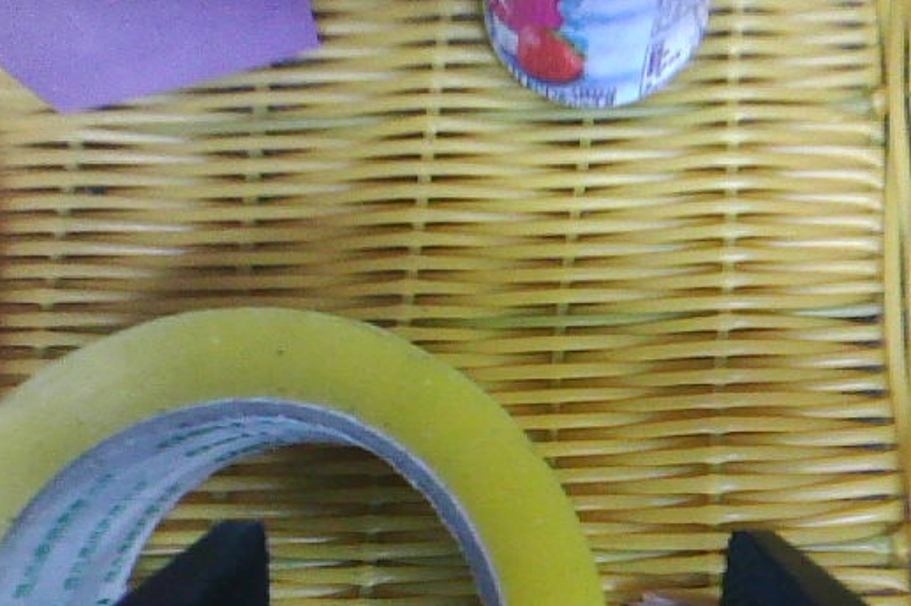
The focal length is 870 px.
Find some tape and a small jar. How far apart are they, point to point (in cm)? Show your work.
Tape: pixel (59, 483), depth ≈ 13.7 cm
Small jar: pixel (592, 39), depth ≈ 16.2 cm
Offset across the image ≈ 11.7 cm
Depth offset = 16.2 - 13.7 = 2.5 cm
Distance = √(offset across the image² + depth offset²) = √(11.7² + 2.5²) = 12.0 cm
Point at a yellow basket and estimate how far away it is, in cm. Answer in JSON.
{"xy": [760, 295], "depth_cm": 18.3}
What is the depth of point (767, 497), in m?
0.176
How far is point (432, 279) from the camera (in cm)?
18.7
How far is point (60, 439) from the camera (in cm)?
13.7
